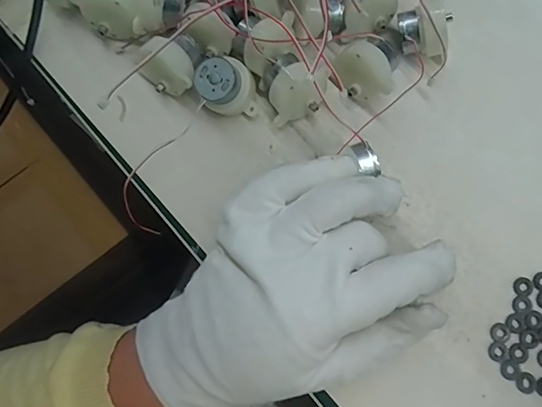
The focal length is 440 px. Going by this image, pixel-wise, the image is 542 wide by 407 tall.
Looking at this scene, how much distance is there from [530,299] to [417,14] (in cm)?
17.3

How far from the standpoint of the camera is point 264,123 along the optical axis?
0.263m

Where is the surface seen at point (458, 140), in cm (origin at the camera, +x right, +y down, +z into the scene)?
(11.4, -3.8, 25.7)

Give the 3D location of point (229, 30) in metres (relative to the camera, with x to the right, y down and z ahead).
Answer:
(-0.023, -0.096, 0.243)

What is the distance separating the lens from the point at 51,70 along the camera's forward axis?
0.920 ft

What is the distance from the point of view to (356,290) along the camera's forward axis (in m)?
0.193

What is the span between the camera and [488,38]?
26.4 centimetres

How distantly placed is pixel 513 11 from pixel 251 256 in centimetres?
22.6

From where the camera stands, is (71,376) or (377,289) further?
(71,376)

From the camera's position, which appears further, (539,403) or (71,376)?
(71,376)

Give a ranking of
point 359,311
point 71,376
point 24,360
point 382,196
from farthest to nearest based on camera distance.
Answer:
point 24,360 > point 71,376 > point 382,196 > point 359,311

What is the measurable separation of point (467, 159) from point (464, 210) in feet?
0.103

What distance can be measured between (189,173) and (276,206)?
0.231 ft

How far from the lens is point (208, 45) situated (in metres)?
0.255

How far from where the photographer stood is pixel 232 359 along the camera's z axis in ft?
0.656

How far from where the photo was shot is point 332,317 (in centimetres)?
19.0

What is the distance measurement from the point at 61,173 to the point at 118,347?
14.13 inches

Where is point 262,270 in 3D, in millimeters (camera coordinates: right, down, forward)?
(-3, 31, 201)

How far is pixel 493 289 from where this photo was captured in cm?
24.0

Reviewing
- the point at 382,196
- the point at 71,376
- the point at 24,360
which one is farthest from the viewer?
the point at 24,360

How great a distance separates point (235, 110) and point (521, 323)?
0.202 m

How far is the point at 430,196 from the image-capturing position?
0.251 meters

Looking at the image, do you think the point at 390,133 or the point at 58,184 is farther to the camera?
the point at 58,184
